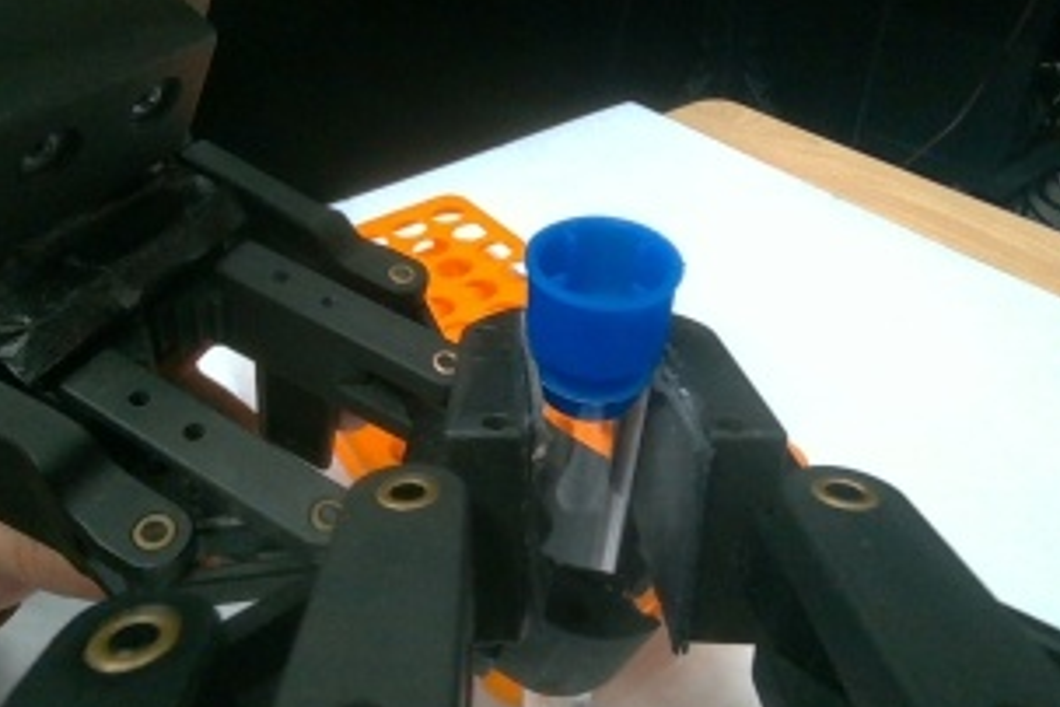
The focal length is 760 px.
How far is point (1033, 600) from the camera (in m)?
0.257
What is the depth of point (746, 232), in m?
0.449
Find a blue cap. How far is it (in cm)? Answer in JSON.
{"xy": [603, 260], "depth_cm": 7.6}
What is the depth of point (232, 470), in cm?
10.4
